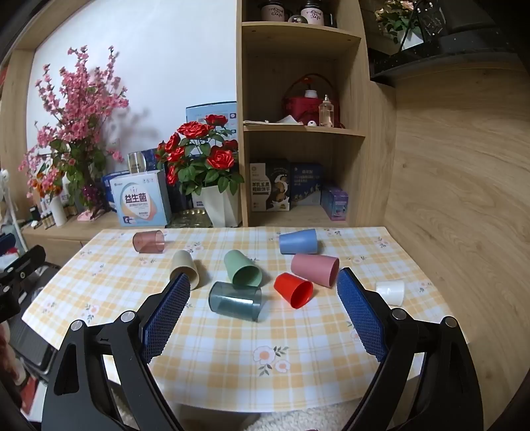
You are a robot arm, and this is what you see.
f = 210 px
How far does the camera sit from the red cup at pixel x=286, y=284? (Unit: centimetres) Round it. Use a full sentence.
The red cup at pixel x=286, y=284 appears at a camera distance of 40 cm.
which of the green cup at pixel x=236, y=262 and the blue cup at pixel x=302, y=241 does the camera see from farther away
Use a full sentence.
Checking the green cup at pixel x=236, y=262 against the blue cup at pixel x=302, y=241, the farther from the camera turns out to be the blue cup.
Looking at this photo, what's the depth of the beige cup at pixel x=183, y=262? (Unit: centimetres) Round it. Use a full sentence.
The beige cup at pixel x=183, y=262 is at a depth of 44 cm.
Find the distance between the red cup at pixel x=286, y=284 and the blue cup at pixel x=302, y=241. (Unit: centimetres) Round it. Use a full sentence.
The segment joining the red cup at pixel x=286, y=284 and the blue cup at pixel x=302, y=241 has a length of 18 cm.
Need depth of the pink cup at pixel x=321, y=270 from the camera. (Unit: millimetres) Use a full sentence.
From the lens, the pink cup at pixel x=321, y=270 is about 430 mm away.
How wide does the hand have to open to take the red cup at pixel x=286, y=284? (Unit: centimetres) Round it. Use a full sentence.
A gripper closing on the red cup at pixel x=286, y=284 needs an opening of about 5 cm.
